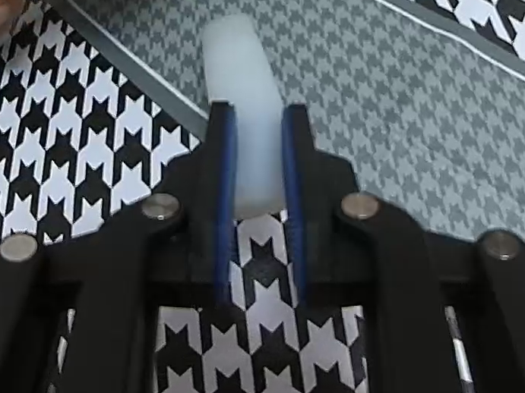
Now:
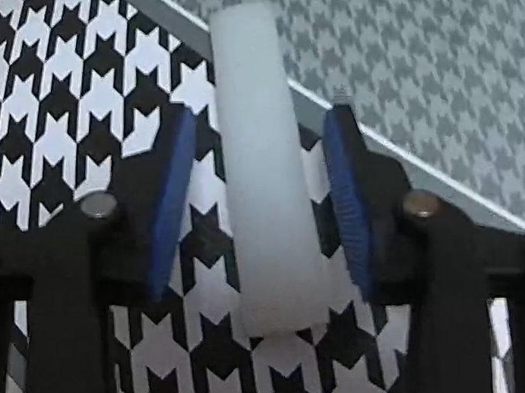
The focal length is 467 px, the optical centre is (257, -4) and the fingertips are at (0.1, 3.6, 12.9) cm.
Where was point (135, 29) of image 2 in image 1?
[125, 96]
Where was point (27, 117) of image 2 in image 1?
[35, 163]
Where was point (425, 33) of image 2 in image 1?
[364, 111]
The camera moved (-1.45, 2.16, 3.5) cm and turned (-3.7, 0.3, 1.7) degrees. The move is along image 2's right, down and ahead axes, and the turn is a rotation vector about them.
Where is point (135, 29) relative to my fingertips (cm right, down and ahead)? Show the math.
Match in image 1: (125, 96)
Lens distortion: too large to triangulate
Depth ≈ 17.2 cm
Right of the camera = (x - centre x) × depth / focal length = (135 - 257) × 17.2 / 467 = -4.5 cm
Down from the camera = (y - centre y) × depth / focal length = (29 - (-4)) × 17.2 / 467 = 1.2 cm
Offset = (right, down, depth) - fingertips = (-4.5, 1.2, 17.2) - (0.1, 3.6, 12.9) = (-4.6, -2.4, 4.3) cm
Between the fingers? no
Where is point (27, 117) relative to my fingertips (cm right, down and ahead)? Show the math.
Match in image 1: (35, 163)
Lens distortion: too large to triangulate
Depth ≈ 15.0 cm
Right of the camera ≈ -8.3 cm
Down from the camera ≈ 4.4 cm
Offset = (right, down, depth) - fingertips = (-8.3, 4.4, 15.0) - (0.1, 3.6, 12.9) = (-8.4, 0.8, 2.1) cm
Between the fingers? no
